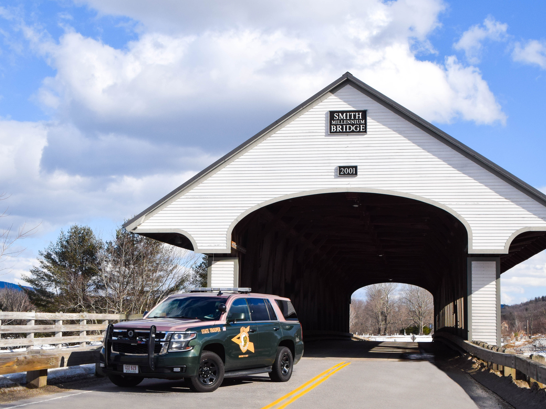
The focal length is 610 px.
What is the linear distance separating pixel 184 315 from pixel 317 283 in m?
29.5

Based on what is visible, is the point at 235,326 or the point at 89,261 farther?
the point at 89,261

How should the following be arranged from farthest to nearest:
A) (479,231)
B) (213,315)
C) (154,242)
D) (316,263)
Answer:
(154,242) > (316,263) > (479,231) > (213,315)

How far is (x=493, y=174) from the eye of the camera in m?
20.3

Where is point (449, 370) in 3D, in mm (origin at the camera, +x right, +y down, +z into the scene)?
(5147, 4836, 17838)

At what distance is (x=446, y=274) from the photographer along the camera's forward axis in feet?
122

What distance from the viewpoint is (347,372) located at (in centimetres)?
1540

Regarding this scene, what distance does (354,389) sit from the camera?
11.9 meters

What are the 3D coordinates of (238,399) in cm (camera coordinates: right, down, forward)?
(-56, 320, 1000)

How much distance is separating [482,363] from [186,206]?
35.6ft

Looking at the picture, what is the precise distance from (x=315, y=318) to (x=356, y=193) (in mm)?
20084

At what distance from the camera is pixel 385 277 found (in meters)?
60.9

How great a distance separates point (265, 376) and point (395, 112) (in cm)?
1093

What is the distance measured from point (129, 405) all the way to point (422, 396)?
536cm

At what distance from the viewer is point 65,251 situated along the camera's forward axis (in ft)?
161

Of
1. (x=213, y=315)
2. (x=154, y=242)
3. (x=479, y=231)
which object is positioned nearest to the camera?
(x=213, y=315)

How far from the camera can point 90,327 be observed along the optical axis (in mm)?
16058

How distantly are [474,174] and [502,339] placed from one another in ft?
150

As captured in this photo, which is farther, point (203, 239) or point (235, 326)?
point (203, 239)

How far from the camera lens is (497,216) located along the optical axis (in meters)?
20.0

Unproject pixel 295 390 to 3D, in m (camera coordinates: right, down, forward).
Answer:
(0.41, 3.49, 11.43)

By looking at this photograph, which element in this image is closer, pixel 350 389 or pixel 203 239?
pixel 350 389

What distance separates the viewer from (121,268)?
46067 mm
